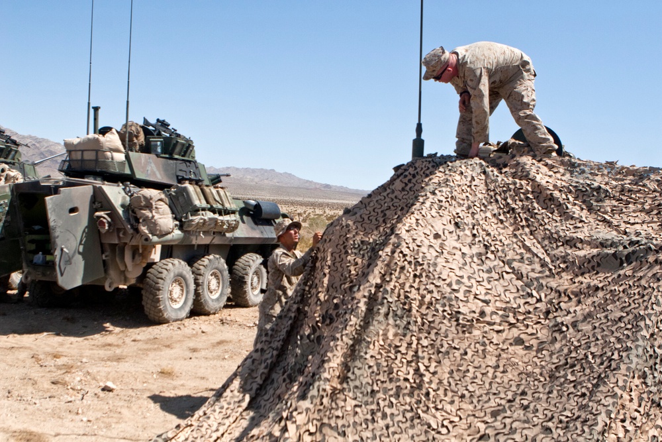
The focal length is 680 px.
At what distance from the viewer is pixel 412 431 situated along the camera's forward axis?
3293 millimetres

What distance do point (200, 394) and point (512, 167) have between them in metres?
3.43

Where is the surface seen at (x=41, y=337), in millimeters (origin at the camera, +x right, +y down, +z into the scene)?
(-3579, 1440, 8422)

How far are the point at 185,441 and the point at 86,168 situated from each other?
24.1 feet

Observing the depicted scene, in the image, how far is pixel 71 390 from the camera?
6059 mm

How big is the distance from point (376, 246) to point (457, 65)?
1.39 meters

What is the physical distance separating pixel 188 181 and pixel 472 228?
7551 millimetres

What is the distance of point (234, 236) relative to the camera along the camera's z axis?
11094 millimetres

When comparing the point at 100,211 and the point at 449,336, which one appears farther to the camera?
the point at 100,211

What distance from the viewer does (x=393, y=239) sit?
153 inches

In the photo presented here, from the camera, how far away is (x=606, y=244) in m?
3.89

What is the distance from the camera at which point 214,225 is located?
10125 mm

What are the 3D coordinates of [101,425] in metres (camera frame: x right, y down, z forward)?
(-1.72, 1.53, 5.12)

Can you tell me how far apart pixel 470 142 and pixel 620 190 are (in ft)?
3.40

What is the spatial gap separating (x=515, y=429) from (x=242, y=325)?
674 cm

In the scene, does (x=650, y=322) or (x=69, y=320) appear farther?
(x=69, y=320)

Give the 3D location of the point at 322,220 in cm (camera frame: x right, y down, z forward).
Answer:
(-42, -3, 3172)

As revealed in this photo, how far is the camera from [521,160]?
175 inches

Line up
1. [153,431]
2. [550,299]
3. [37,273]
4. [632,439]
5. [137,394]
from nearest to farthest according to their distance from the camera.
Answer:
[632,439], [550,299], [153,431], [137,394], [37,273]

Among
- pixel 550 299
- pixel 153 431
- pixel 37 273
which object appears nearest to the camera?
pixel 550 299

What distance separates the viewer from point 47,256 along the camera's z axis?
8.87m

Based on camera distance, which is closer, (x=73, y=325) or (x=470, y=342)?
(x=470, y=342)

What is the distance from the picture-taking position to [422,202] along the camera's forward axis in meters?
4.09
